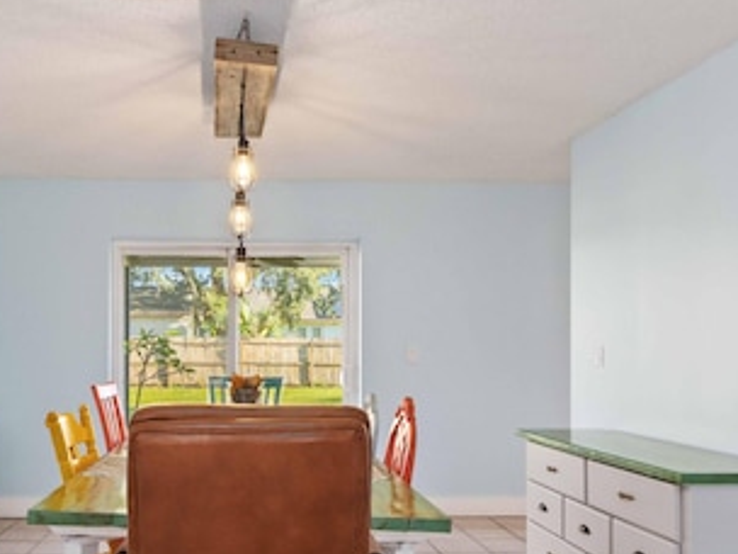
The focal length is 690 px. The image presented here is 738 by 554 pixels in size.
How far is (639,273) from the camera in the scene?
3.80 m

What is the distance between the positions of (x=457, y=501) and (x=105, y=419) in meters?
2.96

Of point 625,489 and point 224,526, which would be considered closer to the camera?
point 224,526

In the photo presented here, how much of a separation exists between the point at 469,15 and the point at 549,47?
0.51 m

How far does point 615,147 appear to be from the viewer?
4102 mm

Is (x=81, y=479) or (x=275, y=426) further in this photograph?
(x=81, y=479)

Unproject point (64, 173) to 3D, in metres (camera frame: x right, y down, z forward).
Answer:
(-2.16, -0.73, 4.68)

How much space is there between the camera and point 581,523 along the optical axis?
3.22 meters

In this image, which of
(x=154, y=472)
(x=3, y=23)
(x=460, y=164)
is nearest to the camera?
(x=154, y=472)

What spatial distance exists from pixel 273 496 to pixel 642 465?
1.89m

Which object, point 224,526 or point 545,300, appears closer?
point 224,526

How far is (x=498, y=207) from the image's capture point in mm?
5518

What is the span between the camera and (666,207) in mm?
3632

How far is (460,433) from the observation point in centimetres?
525

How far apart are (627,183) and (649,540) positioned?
1920 mm

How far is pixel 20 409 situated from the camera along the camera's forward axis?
15.0 ft

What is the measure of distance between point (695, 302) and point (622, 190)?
0.85 metres

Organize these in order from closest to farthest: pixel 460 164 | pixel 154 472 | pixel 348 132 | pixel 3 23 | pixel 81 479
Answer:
pixel 154 472 → pixel 81 479 → pixel 3 23 → pixel 348 132 → pixel 460 164

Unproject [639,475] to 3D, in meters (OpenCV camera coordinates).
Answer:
(1.01, 0.78, 2.82)

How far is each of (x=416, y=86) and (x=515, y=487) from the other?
317 centimetres

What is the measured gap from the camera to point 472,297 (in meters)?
5.42

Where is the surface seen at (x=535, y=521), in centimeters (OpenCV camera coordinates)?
(84, 128, 368)

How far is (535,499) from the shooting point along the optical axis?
3.68m
